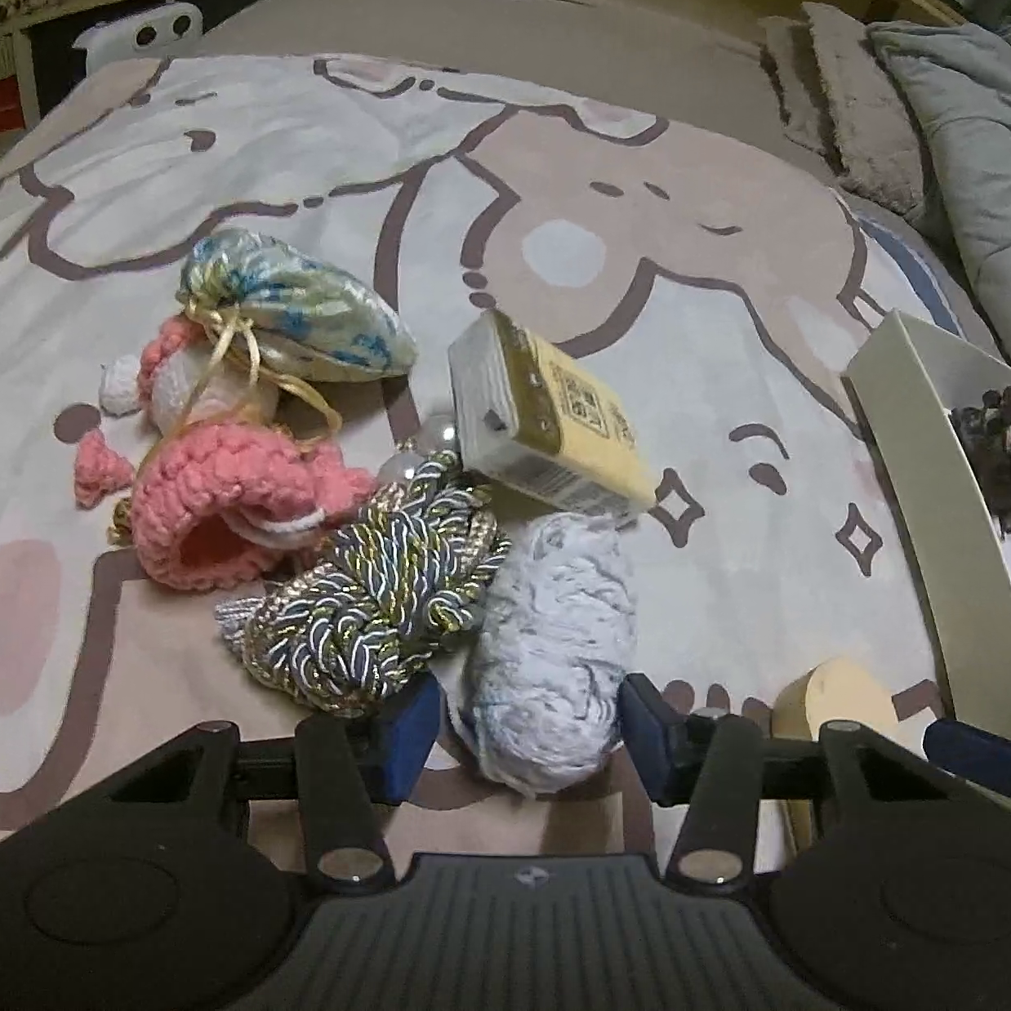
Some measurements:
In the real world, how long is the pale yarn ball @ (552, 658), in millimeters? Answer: Around 74 mm.
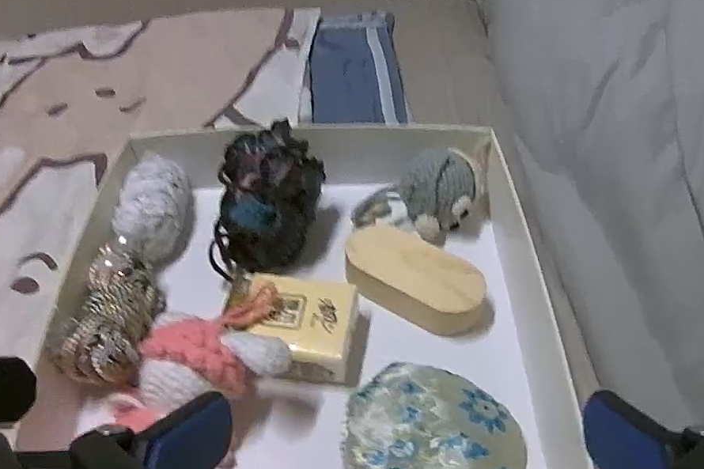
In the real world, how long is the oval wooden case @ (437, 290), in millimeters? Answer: Around 91 mm.
